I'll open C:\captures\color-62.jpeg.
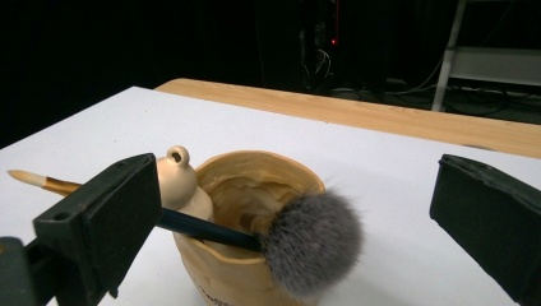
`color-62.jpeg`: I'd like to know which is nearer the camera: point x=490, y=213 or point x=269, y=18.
Point x=490, y=213
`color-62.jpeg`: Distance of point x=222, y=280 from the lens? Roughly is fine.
11cm
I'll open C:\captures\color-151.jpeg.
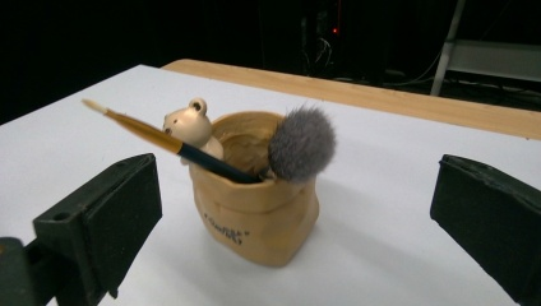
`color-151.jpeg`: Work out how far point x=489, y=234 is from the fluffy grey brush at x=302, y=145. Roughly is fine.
5cm
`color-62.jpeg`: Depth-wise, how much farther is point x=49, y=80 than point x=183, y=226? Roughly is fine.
81cm
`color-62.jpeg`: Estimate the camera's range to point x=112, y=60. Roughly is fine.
109cm
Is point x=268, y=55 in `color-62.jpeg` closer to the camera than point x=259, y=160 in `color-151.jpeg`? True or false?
False
